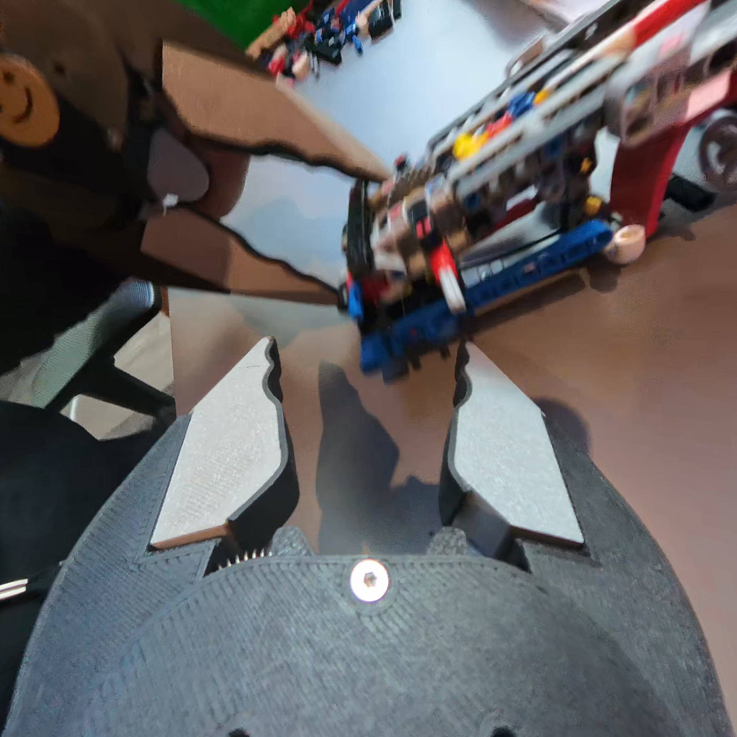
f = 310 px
- Is the spot at (x=726, y=406) less than 30 cm from the camera?
[1] No
[2] Yes
- [2]
- I need the actual distance from the spot at (x=443, y=30) to the spot at (x=261, y=427), not the on-screen one.
[1] 35.1 cm
[2] 21.6 cm
[3] 56.8 cm
- [1]
- How far back from the lens is the spot at (x=261, y=427)?
[1] 4.6 cm
[2] 8.4 cm
[3] 15.5 cm
- [2]
- Measure how far the spot at (x=726, y=406) and the spot at (x=722, y=404) are from each other.
- 0.1 cm
- Which has the lower depth value, the spot at (x=599, y=68) or the spot at (x=722, y=404)?
[1] the spot at (x=599, y=68)
[2] the spot at (x=722, y=404)
- [1]
- which one is more distant the spot at (x=659, y=524) or the spot at (x=443, y=30)
[1] the spot at (x=443, y=30)
[2] the spot at (x=659, y=524)
- [1]
- For this image, determine the depth of the spot at (x=384, y=303).
[1] 21.1 cm
[2] 14.1 cm
[3] 9.4 cm
[4] 31.5 cm
- [2]
- Checking: how far is the spot at (x=659, y=524) from the spot at (x=599, y=68)?
[1] 20.2 cm
[2] 14.2 cm
- [2]
